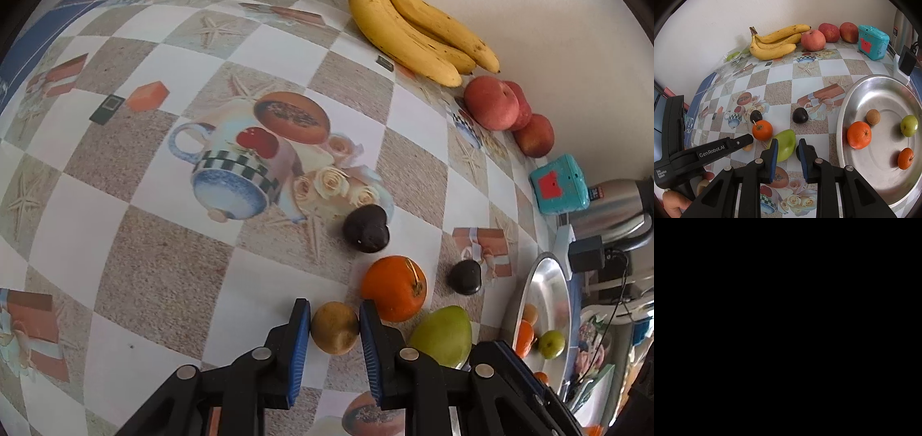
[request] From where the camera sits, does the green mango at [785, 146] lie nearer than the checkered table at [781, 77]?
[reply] Yes.
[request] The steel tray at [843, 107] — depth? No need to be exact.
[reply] 130 mm.
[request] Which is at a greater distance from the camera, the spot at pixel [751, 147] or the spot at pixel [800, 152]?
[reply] The spot at pixel [751, 147].
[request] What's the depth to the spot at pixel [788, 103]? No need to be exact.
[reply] 201 mm.
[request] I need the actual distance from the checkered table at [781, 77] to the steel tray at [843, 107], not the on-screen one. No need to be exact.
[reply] 163 mm.
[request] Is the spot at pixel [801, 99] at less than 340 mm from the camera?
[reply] Yes.
